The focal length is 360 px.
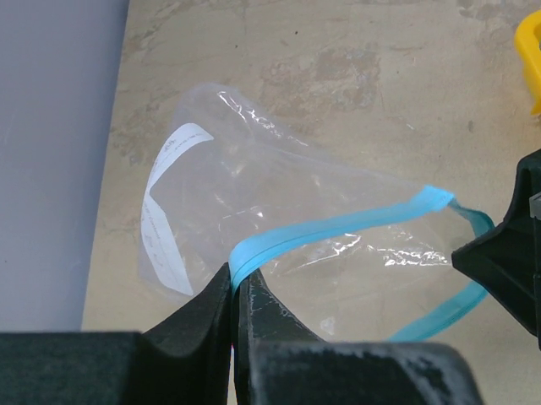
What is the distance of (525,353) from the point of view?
291 mm

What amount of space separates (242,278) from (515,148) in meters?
0.318

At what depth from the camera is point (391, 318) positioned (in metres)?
0.334

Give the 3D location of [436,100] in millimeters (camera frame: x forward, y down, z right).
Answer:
(365, -101, 165)

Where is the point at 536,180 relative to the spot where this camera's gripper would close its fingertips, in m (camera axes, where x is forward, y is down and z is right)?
(0.012, -0.035, 0.128)

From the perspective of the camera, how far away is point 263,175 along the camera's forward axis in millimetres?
415

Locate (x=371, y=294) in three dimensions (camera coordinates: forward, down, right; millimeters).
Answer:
(346, 88, 96)

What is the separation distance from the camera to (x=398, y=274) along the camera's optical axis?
1.119ft

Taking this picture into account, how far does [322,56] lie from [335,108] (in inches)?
2.77

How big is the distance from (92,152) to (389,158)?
425mm

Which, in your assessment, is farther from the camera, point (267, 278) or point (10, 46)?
point (10, 46)

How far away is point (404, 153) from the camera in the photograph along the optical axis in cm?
36.5

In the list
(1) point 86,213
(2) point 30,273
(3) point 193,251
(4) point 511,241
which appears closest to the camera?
(4) point 511,241

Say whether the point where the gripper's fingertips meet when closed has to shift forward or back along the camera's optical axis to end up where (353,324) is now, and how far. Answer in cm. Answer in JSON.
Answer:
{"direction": "forward", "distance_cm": 19.9}

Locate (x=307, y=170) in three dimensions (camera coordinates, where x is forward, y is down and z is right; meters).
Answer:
(0.402, -0.035, 0.040)

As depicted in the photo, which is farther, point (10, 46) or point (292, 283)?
point (10, 46)

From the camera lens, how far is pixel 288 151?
0.413 metres

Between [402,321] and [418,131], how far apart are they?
184 millimetres

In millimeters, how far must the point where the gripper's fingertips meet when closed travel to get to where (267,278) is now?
248

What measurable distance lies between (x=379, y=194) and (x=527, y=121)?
14.2cm

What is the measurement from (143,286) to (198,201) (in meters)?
0.134

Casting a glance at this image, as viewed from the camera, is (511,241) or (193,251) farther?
(193,251)

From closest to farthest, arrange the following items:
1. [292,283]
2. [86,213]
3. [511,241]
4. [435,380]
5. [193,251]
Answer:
[435,380] → [511,241] → [292,283] → [193,251] → [86,213]

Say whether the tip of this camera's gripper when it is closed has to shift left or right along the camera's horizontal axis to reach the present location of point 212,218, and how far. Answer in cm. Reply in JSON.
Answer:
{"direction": "left", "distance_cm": 5.5}

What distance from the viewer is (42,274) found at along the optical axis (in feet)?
1.506

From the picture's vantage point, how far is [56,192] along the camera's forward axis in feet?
1.591

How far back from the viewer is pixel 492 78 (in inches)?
13.73
